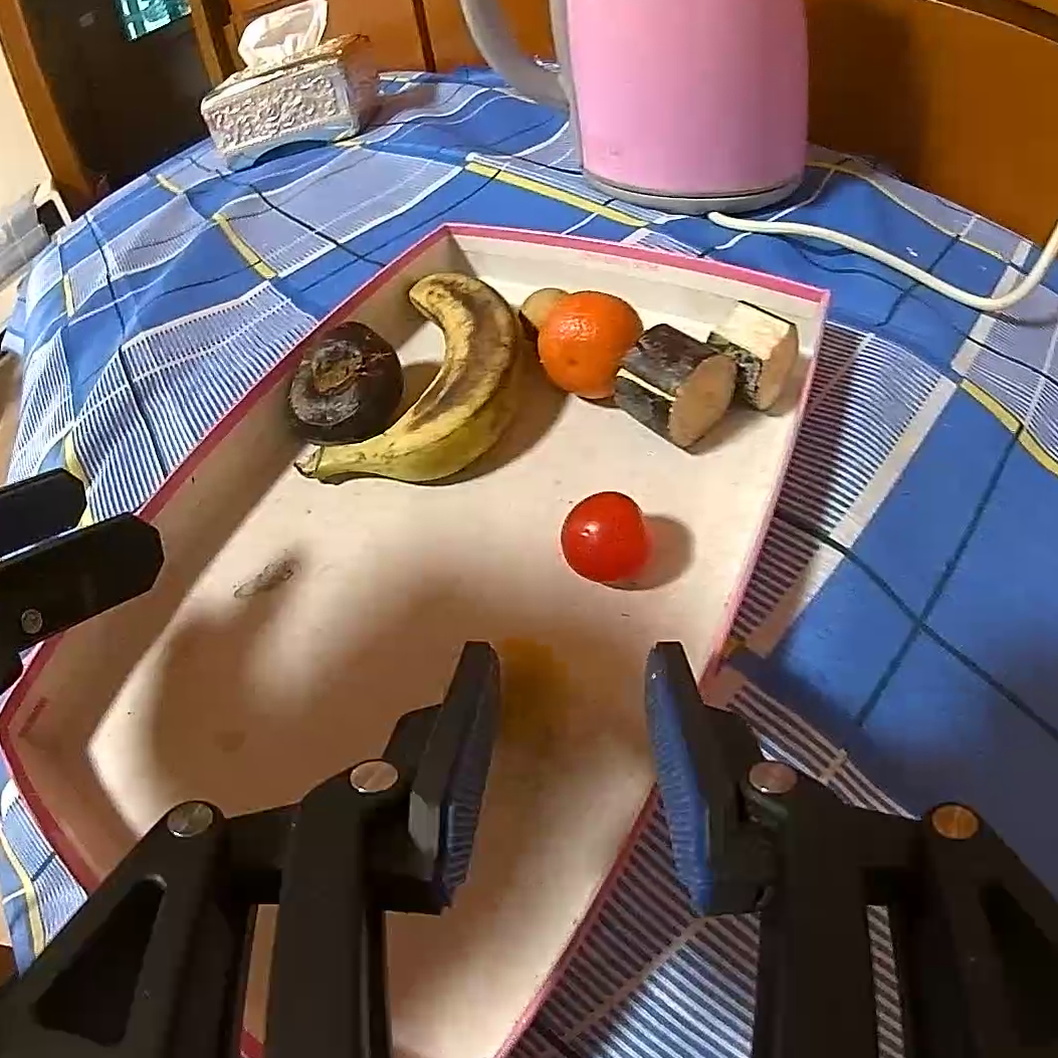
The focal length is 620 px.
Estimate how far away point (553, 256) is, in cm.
26.4
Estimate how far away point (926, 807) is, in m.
0.132
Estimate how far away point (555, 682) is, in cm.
16.4
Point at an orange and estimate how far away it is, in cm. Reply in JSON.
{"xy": [587, 330], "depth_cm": 20.5}
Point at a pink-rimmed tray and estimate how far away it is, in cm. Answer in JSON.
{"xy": [308, 611], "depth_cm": 18.3}
